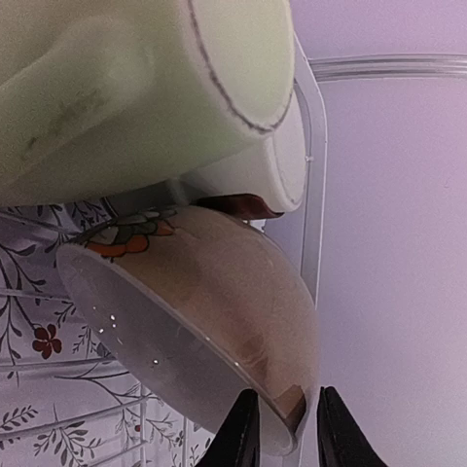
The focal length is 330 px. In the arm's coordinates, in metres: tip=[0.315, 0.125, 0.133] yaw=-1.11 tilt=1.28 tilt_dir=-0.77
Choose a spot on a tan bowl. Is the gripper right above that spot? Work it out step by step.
Tan bowl: pixel (192, 297)
Going straight down, the gripper lands at: (287, 401)
Gap right in the image ~ -0.014 m
Gap up in the image ~ 0.037 m
Image right, in the arm's axes = (cos(yaw), sin(yaw)) = (cos(-1.11), sin(-1.11)) = (0.445, -0.896)
Image up, in the arm's axes = (-sin(yaw), cos(yaw)) = (0.896, 0.445)
Move = gap right * image right + gap up * image up = -0.014 * (0.445, -0.896) + 0.037 * (0.896, 0.445) = (0.027, 0.029) m
Goal = tip + move = (0.315, 0.125) + (0.027, 0.029) = (0.342, 0.154) m
Distance to move = sqrt(0.027**2 + 0.029**2) = 0.040 m
Lined up (within 0.02 m)? 0.040 >= 0.02, so no
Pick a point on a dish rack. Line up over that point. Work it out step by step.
Dish rack: pixel (55, 403)
Going straight down, the gripper lands at: (287, 401)
Gap right in the image ~ -0.007 m
Gap up in the image ~ -0.040 m
Image right, in the arm's axes = (cos(yaw), sin(yaw)) = (cos(-1.11), sin(-1.11)) = (0.445, -0.896)
Image up, in the arm's axes = (-sin(yaw), cos(yaw)) = (0.896, 0.445)
Move = gap right * image right + gap up * image up = -0.007 * (0.445, -0.896) + (-0.040) * (0.896, 0.445) = (-0.039, -0.012) m
Goal = tip + move = (0.315, 0.125) + (-0.039, -0.012) = (0.276, 0.113) m
Distance to move = sqrt((-0.039)**2 + (-0.012)**2) = 0.041 m
Lined up before moving (within 0.02 m)? 0.041 >= 0.02, so no
